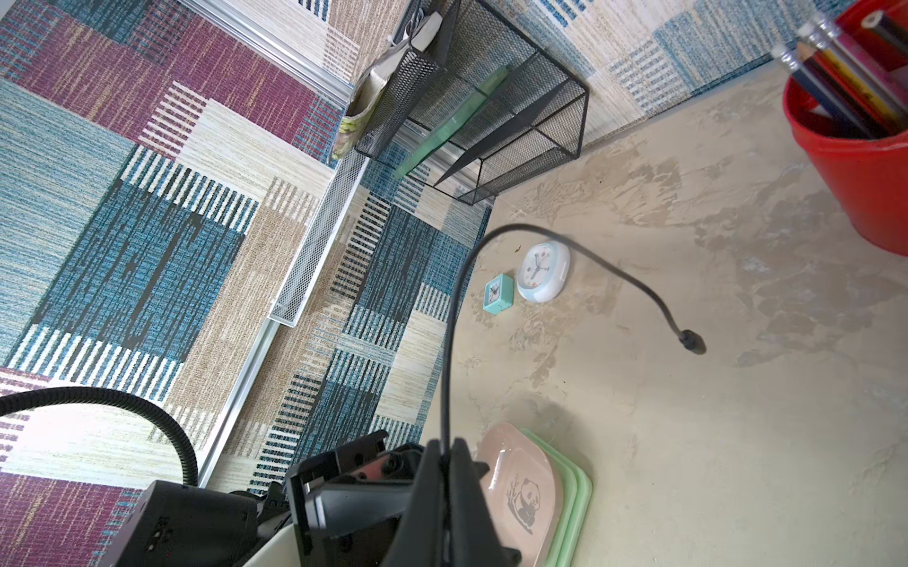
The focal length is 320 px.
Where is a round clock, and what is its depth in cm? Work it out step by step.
Pixel: (544, 270)
Edges: (529, 300), (558, 243)
Size in pixels = sqrt((558 - 529)**2 + (300 - 243)**2) = 64 px
Real size ~ 10.4 cm
Distance = focal length * real size / size in pixels = 320 * 10.4 / 64 = 52.0 cm
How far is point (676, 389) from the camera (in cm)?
34.6
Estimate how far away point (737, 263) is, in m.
0.340
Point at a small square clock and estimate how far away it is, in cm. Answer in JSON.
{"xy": [499, 288], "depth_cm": 65.3}
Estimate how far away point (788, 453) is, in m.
0.262
